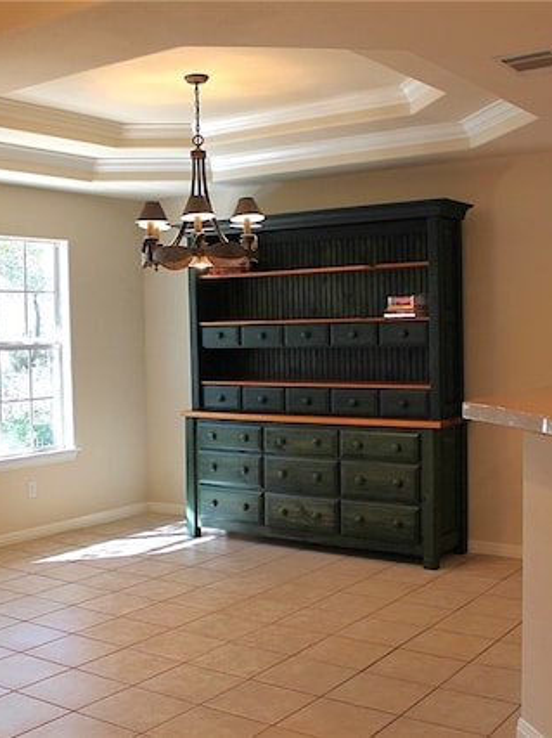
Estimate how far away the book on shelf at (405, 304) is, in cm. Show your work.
Endpoints: (384, 309), (427, 306)
Real span ≈ 26.4 cm
Span in the image = √((427 - 384)² + (309 - 306)²) = 43 px
Focal length ≈ 920 px
Depth = focal length × real span / span in the image = 920 × 26.4 / 43 = 564.8 cm
